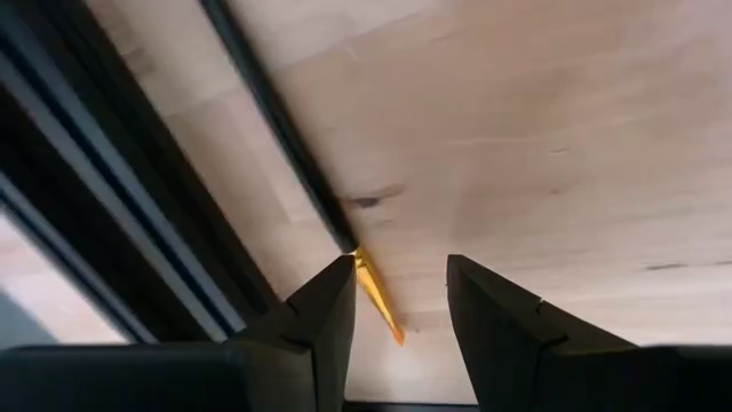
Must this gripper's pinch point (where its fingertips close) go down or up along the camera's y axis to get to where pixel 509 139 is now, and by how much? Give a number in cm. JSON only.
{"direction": "up", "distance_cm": 3.7}

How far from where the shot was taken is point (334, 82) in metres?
0.098

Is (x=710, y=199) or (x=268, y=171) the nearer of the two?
(x=710, y=199)

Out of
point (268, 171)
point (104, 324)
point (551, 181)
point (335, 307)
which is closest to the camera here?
point (335, 307)

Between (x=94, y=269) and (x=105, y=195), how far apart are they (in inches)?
1.54

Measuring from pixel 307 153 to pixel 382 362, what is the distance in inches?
4.01

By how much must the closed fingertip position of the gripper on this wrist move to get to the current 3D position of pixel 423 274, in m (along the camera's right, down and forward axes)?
(0.009, 0.003, 0.018)

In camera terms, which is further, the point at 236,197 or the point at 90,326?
the point at 90,326

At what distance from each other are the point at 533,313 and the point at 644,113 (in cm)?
5.4

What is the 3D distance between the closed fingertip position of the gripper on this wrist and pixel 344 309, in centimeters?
3.0

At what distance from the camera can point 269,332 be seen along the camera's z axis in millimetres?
63

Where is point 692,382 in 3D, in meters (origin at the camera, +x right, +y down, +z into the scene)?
(0.031, 0.017, 0.035)

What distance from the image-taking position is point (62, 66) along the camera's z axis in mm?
98

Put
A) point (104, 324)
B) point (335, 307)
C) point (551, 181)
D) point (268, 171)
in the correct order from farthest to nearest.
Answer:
point (104, 324) → point (268, 171) → point (551, 181) → point (335, 307)

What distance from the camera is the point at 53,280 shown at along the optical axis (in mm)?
184

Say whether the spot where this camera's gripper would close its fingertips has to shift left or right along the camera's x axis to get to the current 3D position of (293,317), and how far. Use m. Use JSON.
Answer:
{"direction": "left", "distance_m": 0.024}

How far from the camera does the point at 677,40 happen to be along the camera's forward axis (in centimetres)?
7.4

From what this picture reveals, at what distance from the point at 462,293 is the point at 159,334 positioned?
0.131 meters

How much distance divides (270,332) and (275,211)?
0.069 metres

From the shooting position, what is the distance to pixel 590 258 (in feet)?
0.352

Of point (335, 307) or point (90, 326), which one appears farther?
point (90, 326)

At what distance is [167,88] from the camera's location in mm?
109

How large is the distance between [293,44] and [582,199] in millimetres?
86

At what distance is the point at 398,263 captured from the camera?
0.421ft

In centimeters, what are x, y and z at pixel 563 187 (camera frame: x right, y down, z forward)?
(5.1, -0.6, 9.8)

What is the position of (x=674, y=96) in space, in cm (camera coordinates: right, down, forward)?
(6.6, -2.4, 7.9)

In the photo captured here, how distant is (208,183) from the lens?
12.8cm
